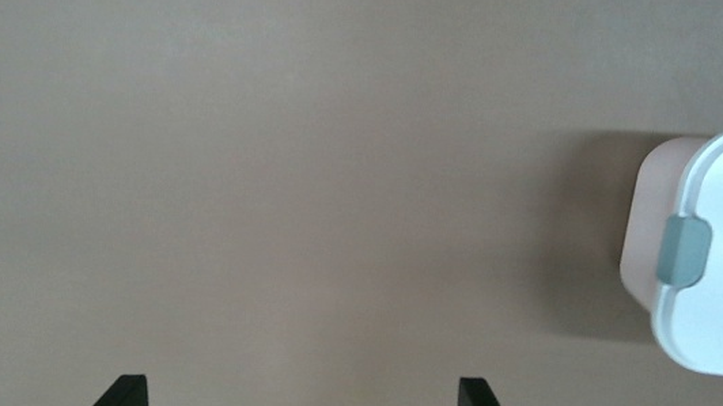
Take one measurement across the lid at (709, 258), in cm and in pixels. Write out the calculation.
True span: about 21.6 cm
Opposite edges: (709, 143), (709, 372)
Apparent span = 372 - 143 = 229 px
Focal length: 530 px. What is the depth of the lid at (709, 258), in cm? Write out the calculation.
Distance = focal length * true span / apparent span = 530 * 21.6 / 229 = 50.0 cm
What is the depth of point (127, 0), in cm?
60.4
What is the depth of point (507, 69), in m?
0.59
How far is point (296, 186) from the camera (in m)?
0.64
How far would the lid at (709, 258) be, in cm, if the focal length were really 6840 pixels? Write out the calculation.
Distance = focal length * true span / apparent span = 6840 * 21.6 / 229 = 645.2 cm
